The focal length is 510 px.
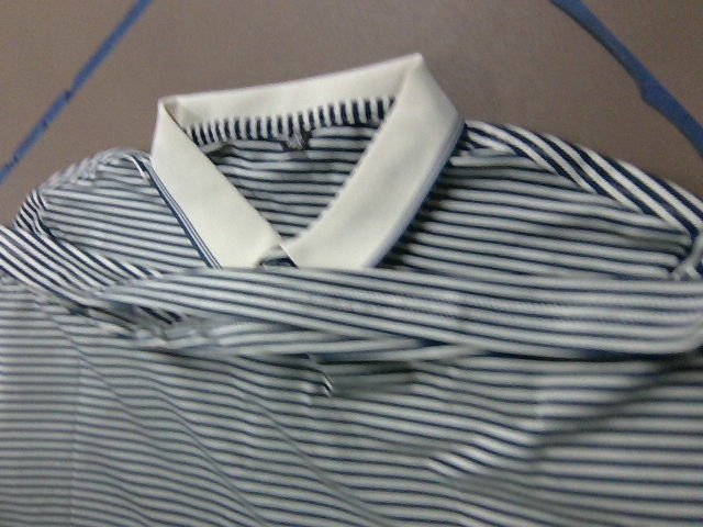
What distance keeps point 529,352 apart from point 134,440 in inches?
9.88

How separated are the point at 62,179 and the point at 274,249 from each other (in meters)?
0.183

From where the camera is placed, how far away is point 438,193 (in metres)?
0.261

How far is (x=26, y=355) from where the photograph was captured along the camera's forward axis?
36.1 cm

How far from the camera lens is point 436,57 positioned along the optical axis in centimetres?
26.6

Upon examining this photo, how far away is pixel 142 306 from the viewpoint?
32.3 cm

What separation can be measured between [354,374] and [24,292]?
0.256 metres

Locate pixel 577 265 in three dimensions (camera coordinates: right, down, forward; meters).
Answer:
(0.105, 0.002, 0.237)

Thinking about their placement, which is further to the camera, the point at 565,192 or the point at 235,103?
the point at 235,103

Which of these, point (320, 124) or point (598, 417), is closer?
point (598, 417)

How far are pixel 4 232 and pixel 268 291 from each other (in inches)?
9.03

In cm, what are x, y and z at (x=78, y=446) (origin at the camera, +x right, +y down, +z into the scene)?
(-18.3, 12.3, 33.8)

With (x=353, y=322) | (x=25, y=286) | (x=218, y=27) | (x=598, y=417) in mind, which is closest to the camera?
(x=598, y=417)

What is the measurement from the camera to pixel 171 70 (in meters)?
0.330

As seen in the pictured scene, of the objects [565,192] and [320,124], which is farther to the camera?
[320,124]

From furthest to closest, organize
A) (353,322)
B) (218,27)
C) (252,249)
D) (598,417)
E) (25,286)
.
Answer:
(25,286), (218,27), (252,249), (353,322), (598,417)

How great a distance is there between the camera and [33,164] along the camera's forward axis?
0.372m

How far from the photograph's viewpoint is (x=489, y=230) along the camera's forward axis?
251 mm

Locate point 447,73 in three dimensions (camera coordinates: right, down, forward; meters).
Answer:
(0.049, -0.098, 0.264)

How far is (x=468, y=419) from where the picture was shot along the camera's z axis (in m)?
0.248

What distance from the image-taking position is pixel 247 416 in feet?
0.982

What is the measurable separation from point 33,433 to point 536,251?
1.167 feet

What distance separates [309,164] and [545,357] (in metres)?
0.159
